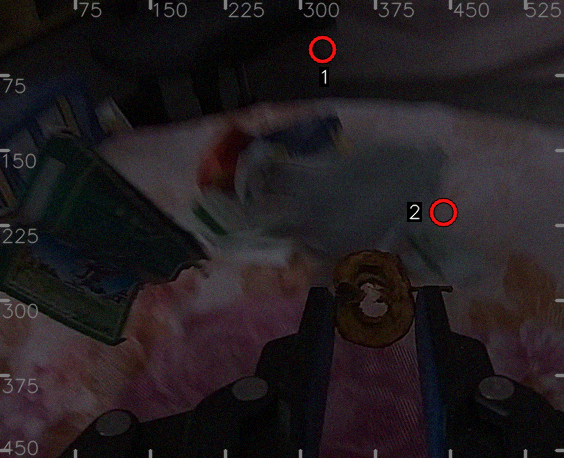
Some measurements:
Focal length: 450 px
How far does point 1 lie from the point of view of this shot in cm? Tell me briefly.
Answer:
112.4 centimetres.
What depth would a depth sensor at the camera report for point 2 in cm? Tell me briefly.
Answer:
It's 27.2 centimetres away.
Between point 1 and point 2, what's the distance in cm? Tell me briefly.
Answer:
roughly 97.0 centimetres
